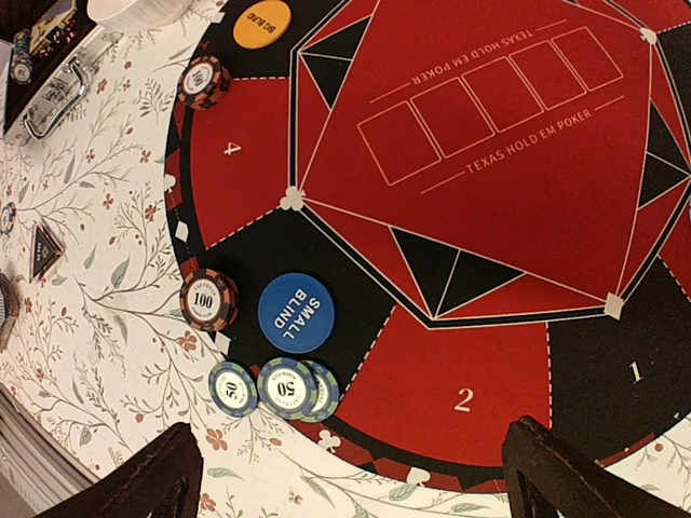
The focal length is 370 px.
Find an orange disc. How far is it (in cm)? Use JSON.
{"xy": [261, 24], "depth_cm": 24.0}
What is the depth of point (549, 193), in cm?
18.9
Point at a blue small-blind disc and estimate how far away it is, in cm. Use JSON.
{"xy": [296, 313], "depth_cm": 21.5}
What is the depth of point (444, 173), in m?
0.204
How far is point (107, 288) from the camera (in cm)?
26.3
